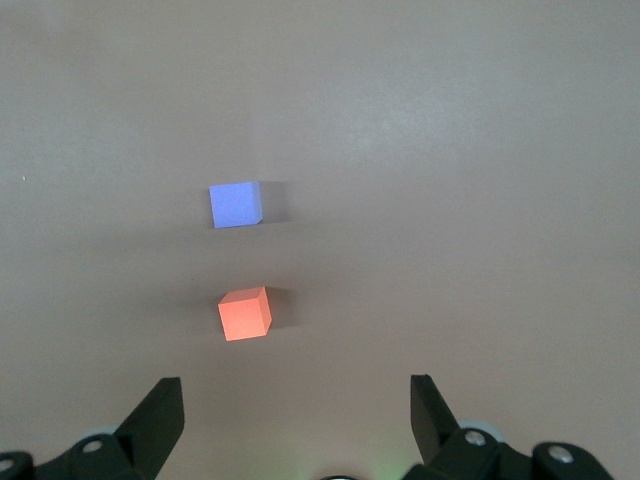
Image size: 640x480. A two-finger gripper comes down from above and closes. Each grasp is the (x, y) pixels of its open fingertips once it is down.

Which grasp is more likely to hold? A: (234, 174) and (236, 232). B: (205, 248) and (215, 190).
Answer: A

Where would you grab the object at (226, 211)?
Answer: [[233, 178], [242, 227]]

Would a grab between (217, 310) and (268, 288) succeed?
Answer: Yes

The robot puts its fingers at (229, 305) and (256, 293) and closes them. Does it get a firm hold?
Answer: No

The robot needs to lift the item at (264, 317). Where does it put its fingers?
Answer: [[247, 286], [270, 331]]

